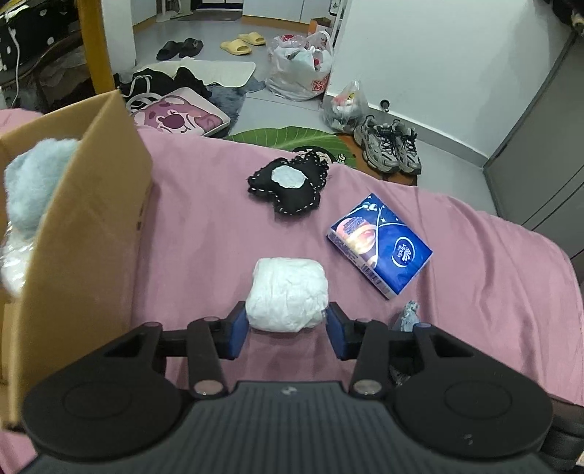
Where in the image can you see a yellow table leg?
(95, 47)

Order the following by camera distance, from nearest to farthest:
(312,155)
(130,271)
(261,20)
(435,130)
1. (130,271)
2. (312,155)
3. (435,130)
4. (261,20)

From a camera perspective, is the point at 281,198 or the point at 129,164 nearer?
the point at 129,164

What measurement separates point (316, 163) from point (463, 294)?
18.0cm

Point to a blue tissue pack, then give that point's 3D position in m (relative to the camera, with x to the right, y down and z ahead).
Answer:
(379,244), at (0.068, 0.001, 0.194)

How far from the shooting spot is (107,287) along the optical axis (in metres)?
0.12

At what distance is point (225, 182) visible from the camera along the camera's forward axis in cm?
22.8

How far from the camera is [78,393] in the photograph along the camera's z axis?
0.04 m

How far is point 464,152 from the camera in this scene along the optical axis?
3.610ft

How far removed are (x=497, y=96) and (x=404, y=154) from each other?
1.973 feet

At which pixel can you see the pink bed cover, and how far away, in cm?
(474,263), 22.3 cm

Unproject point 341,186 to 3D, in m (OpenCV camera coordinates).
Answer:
(0.048, -0.052, 0.239)

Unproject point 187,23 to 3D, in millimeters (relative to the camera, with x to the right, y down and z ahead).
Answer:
(-884, -1952, 1680)

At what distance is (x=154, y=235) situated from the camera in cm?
19.5

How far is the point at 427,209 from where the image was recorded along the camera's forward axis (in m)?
0.25

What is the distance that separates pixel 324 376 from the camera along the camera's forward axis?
6.46 inches

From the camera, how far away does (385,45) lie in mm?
801

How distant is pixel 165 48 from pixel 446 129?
1.62 metres

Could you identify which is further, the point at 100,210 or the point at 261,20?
the point at 261,20

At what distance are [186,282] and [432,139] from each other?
1306 millimetres

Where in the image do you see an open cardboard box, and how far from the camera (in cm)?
(84,218), 10.6 cm
